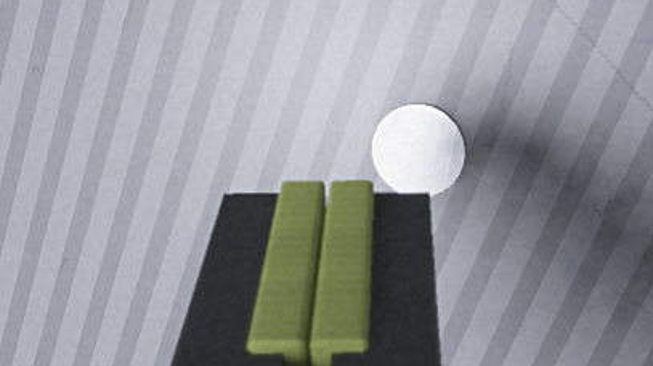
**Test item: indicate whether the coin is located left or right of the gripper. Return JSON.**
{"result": "right"}

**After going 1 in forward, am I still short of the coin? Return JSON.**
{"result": true}

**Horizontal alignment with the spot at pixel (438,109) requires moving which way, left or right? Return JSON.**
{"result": "right"}

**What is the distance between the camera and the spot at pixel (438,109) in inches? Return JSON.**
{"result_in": 6.1}

